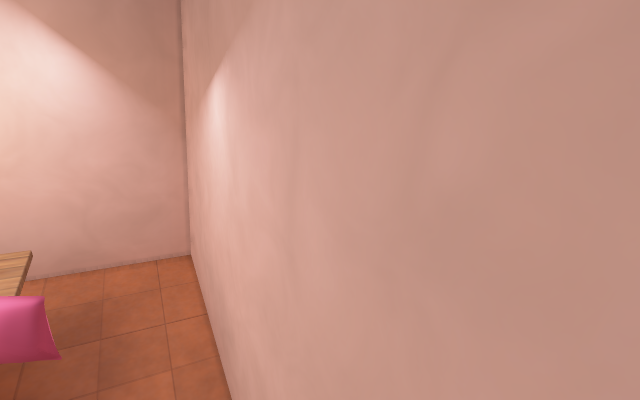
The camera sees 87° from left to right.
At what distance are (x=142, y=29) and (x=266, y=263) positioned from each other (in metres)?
2.030

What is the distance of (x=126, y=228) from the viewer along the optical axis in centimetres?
285.6

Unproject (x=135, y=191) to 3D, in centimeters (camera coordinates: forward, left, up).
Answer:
(275.5, 149.2, 6.9)

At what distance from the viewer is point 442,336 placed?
0.495 meters

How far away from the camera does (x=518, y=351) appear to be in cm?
39.3

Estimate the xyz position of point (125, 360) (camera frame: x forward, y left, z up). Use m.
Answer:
(2.197, 1.254, -1.035)

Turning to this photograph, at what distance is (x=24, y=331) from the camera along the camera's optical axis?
48.93 inches

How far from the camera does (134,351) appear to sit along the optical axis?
2.262 m

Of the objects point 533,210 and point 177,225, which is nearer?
point 533,210

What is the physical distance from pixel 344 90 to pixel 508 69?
13.20 inches

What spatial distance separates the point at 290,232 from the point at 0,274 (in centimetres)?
177.2

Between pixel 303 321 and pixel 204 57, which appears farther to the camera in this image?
pixel 204 57

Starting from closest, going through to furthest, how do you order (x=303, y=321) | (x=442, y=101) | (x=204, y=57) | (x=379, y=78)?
(x=442, y=101) < (x=379, y=78) < (x=303, y=321) < (x=204, y=57)

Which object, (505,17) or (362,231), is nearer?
(505,17)

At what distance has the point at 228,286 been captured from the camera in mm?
1827

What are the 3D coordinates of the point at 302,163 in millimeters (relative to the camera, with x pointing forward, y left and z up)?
(858, 44, 92)

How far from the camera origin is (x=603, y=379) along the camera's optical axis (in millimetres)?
320

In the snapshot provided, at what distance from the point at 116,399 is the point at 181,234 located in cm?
141.7

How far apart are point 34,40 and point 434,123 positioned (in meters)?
2.641

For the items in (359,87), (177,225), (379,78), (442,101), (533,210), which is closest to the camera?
(533,210)

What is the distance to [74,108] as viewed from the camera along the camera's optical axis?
2.325 metres

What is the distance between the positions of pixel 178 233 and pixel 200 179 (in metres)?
1.015

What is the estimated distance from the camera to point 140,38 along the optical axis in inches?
91.23
